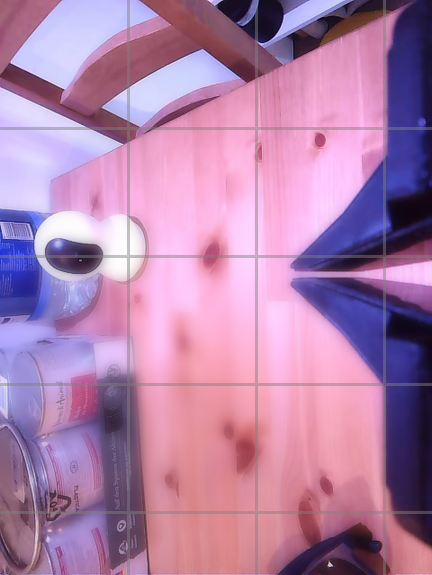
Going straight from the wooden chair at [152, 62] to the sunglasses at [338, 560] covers 53.6 centimeters.
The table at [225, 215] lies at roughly 40.3 centimeters from the camera.
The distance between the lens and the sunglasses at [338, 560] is 28.3 centimeters.
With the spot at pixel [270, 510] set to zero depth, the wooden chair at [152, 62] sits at 13.0 centimeters.
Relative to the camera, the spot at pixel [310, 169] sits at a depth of 33.2 centimeters.
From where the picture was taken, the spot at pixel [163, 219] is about 47.7 centimeters away.
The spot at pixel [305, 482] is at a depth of 34.2 centimeters.
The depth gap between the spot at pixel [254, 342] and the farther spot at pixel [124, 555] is 11.0 centimeters.
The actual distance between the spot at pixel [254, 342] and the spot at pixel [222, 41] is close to 31.6 centimeters.
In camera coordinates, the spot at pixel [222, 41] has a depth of 43.2 centimeters.
